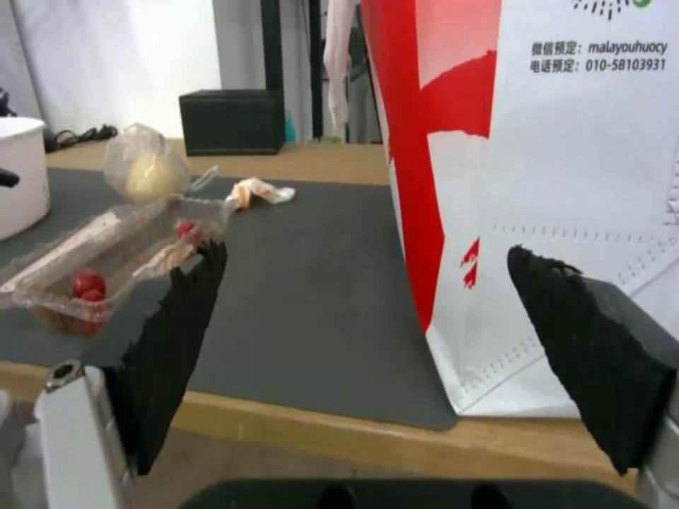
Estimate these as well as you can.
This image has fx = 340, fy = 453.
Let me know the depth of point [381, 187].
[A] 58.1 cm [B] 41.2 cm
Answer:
A
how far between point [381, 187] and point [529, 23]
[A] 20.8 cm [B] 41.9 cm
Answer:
B
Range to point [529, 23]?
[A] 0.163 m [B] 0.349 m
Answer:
A
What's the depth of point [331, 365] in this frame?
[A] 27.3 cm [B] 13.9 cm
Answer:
A
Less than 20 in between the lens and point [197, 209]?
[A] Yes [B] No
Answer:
A
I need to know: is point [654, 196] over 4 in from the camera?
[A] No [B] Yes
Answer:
B
